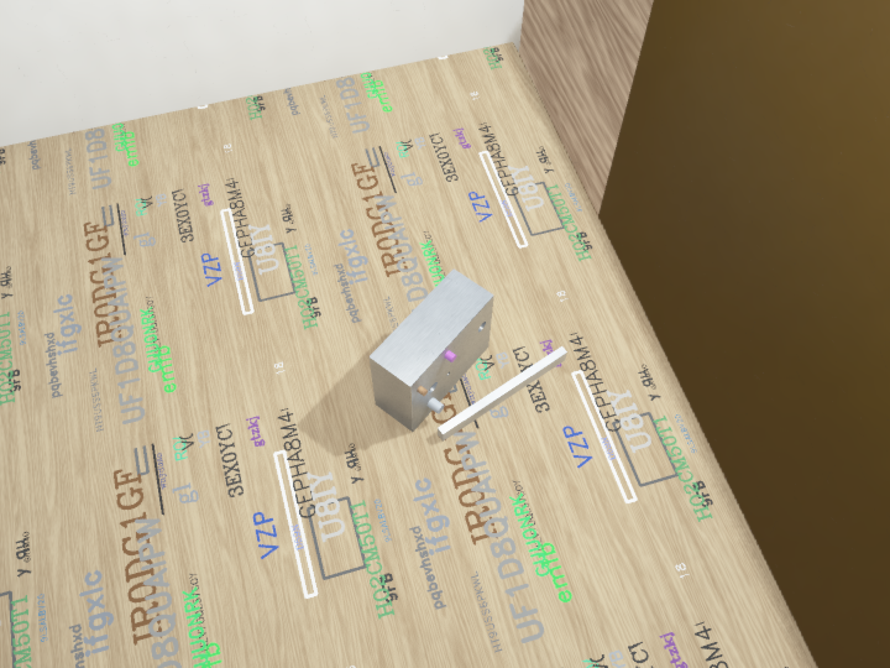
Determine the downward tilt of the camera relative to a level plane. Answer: 60°
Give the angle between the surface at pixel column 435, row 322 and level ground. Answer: 0°
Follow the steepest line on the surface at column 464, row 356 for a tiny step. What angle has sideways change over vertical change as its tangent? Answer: 0°
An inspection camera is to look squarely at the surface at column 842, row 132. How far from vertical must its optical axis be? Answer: 90°
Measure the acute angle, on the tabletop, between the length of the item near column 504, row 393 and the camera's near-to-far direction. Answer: 53°
